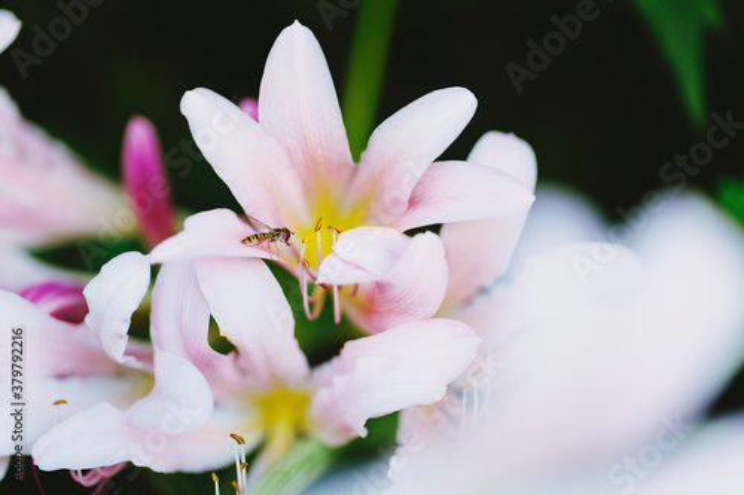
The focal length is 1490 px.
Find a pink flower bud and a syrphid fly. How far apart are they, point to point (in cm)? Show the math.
Pink flower bud: at (148, 182), depth ≈ 33.2 cm
Syrphid fly: at (265, 232), depth ≈ 30.4 cm
Gap across the image ≈ 3.0 cm
Depth gap = 33.2 - 30.4 = 2.8 cm
Total distance = √(gap across the image² + depth gap²) = √(3.0² + 2.8²) = 4.1 cm
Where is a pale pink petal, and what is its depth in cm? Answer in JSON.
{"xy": [136, 445], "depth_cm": 29.8}
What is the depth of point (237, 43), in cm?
36.2
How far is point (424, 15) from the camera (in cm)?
36.2
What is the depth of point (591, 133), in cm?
34.9
